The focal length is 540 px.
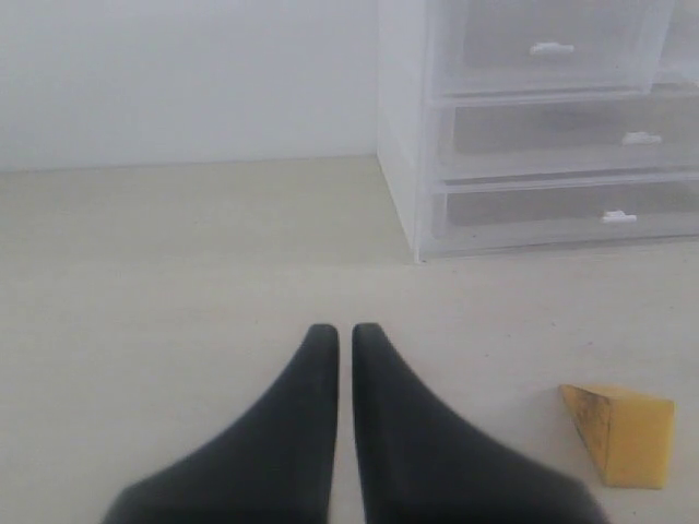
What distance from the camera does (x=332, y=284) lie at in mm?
465

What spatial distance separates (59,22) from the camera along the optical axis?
1.907 ft

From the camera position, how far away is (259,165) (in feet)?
2.232

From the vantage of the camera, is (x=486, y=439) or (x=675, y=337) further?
(x=675, y=337)

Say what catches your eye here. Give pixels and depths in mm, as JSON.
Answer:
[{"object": "yellow sponge", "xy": [623, 431], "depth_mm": 290}]

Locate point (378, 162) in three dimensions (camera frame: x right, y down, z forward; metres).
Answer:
(0.039, -0.096, 0.676)

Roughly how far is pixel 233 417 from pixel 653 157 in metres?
0.390

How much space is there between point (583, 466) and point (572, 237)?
0.238 metres

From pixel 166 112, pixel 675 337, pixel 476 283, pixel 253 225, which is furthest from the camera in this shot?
pixel 166 112

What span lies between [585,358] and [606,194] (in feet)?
0.531

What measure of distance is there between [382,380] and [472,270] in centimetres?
40.3

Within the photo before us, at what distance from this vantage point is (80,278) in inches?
18.91

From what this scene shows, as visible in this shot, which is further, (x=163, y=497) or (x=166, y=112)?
(x=166, y=112)

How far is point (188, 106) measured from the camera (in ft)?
2.100

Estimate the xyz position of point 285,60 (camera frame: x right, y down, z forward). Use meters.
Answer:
(-0.071, -0.203, 0.616)

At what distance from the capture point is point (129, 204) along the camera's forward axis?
0.597 m

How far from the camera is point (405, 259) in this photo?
0.494 m

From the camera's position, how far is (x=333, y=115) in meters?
0.655
